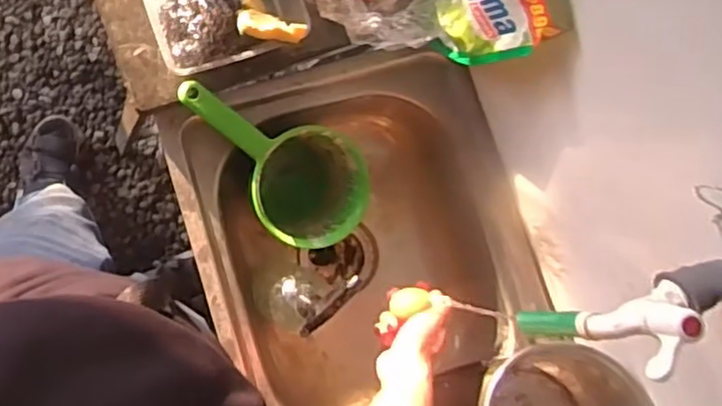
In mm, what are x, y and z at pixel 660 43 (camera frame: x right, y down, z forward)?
(234, -133, 613)

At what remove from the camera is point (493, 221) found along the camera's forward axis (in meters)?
0.916

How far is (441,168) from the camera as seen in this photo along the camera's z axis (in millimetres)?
941

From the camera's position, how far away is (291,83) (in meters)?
0.814

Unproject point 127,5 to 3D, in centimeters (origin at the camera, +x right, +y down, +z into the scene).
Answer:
(-26.8, -22.8, 73.1)

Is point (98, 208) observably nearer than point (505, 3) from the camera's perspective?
No

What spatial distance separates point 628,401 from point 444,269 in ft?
0.794

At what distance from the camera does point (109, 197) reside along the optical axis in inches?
54.80

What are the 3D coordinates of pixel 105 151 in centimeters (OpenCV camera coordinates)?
(-54.5, -10.8, 137.7)

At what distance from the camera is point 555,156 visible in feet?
2.640

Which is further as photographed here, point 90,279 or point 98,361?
point 90,279

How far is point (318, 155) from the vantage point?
0.910m

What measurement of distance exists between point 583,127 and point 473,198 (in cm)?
21.4

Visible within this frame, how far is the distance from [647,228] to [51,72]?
1.162 meters

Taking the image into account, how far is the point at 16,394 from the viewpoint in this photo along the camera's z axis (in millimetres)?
286

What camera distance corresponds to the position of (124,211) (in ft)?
4.610

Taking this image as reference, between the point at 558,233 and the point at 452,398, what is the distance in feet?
0.806

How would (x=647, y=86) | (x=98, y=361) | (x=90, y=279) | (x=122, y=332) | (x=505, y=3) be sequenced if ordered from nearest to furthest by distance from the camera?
(x=98, y=361)
(x=122, y=332)
(x=90, y=279)
(x=647, y=86)
(x=505, y=3)

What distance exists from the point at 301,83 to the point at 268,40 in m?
0.097

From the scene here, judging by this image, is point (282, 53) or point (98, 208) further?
point (98, 208)

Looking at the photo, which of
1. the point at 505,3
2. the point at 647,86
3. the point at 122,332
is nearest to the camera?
the point at 122,332

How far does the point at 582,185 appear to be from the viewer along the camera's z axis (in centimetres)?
78.2

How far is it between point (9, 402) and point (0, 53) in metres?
1.288
